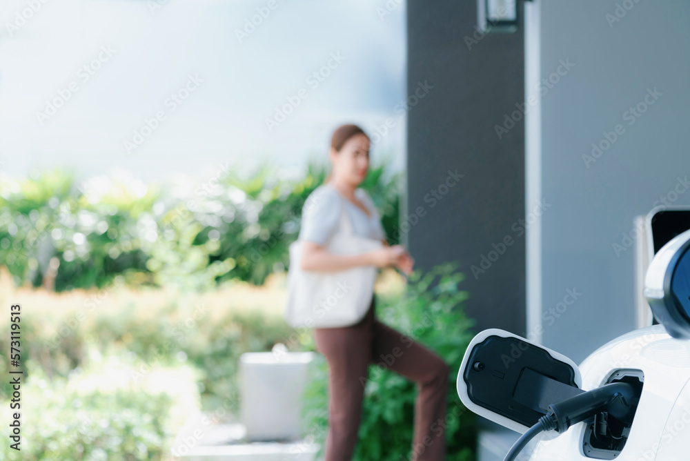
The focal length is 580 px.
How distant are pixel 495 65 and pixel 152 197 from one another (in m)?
4.59

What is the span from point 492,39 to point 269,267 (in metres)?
3.61

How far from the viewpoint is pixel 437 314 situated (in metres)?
2.81

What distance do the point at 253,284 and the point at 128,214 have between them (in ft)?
5.59

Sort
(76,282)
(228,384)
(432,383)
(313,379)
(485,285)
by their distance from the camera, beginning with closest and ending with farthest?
(432,383), (313,379), (485,285), (228,384), (76,282)

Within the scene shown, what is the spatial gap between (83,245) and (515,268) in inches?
191

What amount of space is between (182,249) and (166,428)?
10.1ft

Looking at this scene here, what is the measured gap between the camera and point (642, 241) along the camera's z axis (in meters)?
1.51

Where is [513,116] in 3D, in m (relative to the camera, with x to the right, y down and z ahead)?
(1.03, -0.69, 3.52)

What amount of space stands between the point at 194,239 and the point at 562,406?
20.5 feet

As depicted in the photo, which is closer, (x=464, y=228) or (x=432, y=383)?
(x=432, y=383)

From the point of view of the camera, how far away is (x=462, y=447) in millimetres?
2619

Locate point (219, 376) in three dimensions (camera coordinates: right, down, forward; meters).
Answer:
(-0.95, 1.11, 4.39)

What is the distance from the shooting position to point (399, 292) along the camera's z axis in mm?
4594

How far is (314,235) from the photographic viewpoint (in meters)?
2.15

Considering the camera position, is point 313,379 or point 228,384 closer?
point 313,379

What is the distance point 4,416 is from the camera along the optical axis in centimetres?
272

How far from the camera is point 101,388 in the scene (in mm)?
3021

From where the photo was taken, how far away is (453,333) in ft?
8.81

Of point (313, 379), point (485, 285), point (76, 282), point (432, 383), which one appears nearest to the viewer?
point (432, 383)

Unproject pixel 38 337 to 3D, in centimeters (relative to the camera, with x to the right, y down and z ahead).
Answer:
(-221, 77, 417)

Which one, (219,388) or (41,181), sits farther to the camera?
(41,181)

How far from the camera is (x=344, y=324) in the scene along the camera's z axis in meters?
2.12
